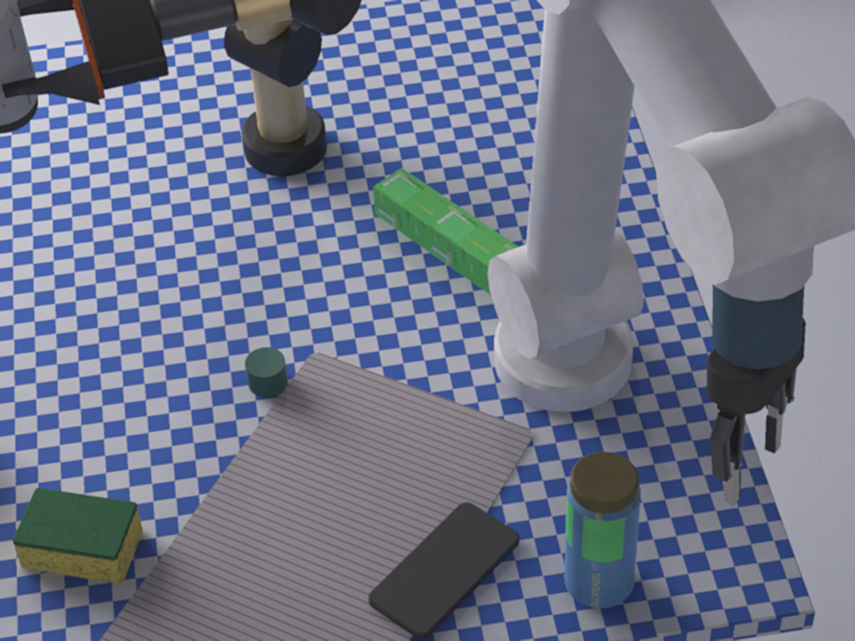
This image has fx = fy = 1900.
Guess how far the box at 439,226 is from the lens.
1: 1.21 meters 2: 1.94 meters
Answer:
2
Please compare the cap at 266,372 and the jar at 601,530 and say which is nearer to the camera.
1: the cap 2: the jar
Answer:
2
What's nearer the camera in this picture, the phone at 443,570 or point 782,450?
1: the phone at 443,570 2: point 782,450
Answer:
1
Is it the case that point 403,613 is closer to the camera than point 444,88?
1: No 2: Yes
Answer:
2
